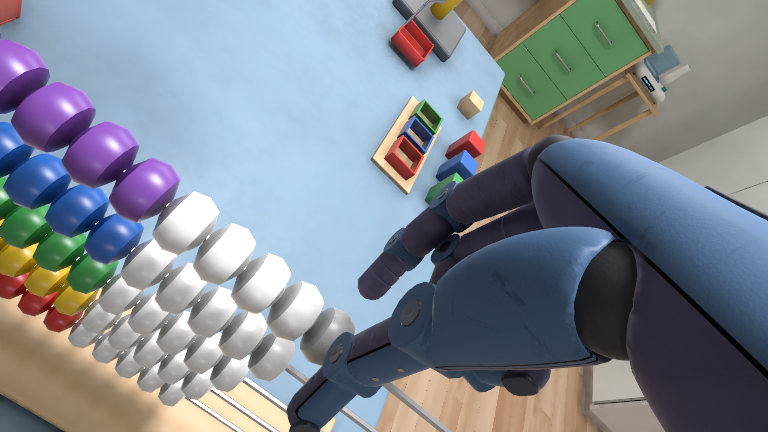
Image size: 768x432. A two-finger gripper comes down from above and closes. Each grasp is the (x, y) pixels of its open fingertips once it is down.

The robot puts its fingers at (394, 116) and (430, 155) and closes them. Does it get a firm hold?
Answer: Yes

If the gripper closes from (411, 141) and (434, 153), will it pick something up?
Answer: Yes

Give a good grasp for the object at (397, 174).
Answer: [[391, 121], [428, 159]]

